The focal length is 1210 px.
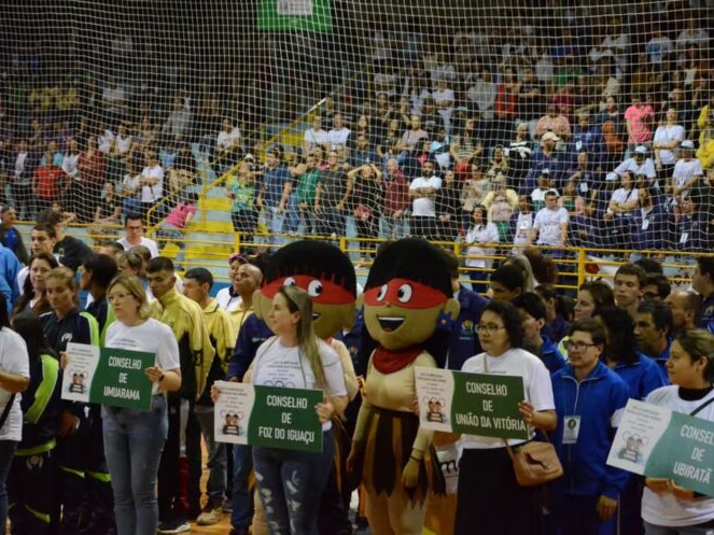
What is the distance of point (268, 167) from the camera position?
14.0m

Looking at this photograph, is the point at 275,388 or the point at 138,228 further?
the point at 138,228

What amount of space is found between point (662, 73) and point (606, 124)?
1.46 m

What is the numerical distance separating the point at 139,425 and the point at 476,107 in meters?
9.28

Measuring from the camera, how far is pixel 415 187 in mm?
12910

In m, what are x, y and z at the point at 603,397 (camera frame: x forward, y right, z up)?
(5.35, 1.08, -0.57)

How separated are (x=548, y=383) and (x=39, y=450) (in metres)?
2.78

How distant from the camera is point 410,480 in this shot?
5379 mm

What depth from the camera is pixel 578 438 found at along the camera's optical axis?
537 centimetres

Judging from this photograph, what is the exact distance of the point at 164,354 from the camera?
5873mm

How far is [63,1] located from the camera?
1708cm

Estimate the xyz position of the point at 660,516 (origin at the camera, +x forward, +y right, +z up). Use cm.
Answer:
(472, 118, -96)

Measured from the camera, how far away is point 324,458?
5393mm

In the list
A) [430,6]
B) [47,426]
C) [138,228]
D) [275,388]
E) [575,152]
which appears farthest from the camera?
[430,6]

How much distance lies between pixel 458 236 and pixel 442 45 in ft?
12.0

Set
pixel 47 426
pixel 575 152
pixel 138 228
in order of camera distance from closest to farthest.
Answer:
pixel 47 426 → pixel 138 228 → pixel 575 152

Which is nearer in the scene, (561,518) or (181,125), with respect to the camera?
(561,518)

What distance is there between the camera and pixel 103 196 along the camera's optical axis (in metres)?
15.6

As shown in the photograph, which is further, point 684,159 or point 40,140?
point 40,140

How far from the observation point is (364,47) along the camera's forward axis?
16.0 meters

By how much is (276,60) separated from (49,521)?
35.2ft

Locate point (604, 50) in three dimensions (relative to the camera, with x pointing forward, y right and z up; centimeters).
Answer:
(1424, 290, 255)

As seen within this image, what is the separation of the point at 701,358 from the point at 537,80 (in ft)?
32.8
